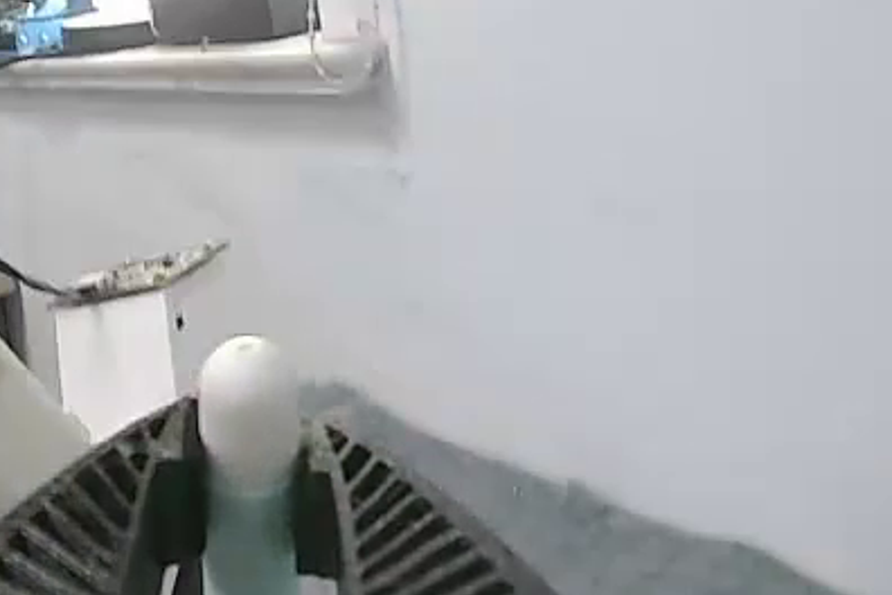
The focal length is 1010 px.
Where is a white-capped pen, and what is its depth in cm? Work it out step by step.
Pixel: (246, 589)
Endpoints: (206, 551), (293, 551)
Size in pixels = 293 - 206 = 87 px
True size: about 1.1 cm
Distance from the camera = focal length * true size / size in pixels = 1010 * 1.1 / 87 = 12.8 cm
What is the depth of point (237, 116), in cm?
83.9
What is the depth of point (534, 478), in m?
0.603
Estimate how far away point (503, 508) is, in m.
0.580
